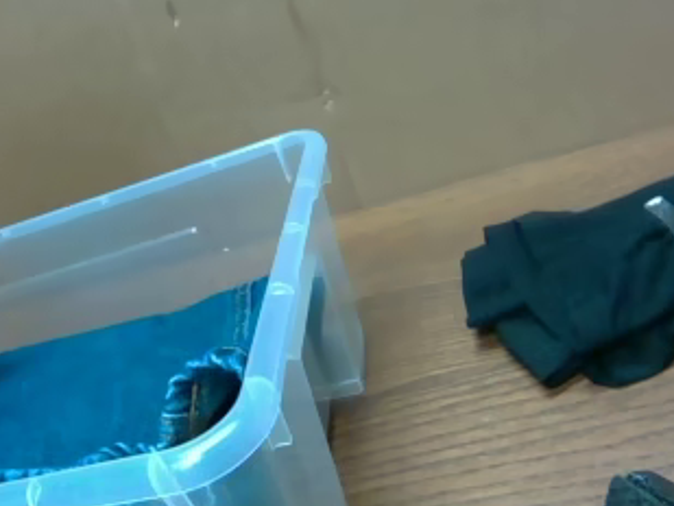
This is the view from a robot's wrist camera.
Q1. point <511, 232> further than 300 millimeters from cam
Reply YES or NO.
A1. YES

Q2. Checking: how far is point <504, 38> from my camera right now?
A2. 574 millimeters

Q3. How far is point <624, 190> away from point <424, 251>?
A3. 146 millimeters

Q4. How far away from the viewer does point <230, 380> sit?
A4. 277 millimeters

Q5. Depth to point <289, 116>, please.
A5. 619 millimeters

Q6. Depth estimate for point <624, 190>, please.
A6. 520 millimeters

Q7. Looking at this photo, what's the depth of point <424, 251>?
A7. 540 millimeters

Q8. Is point <531, 11> less than 240 millimeters out from the lens? Reply YES or NO.
A8. NO

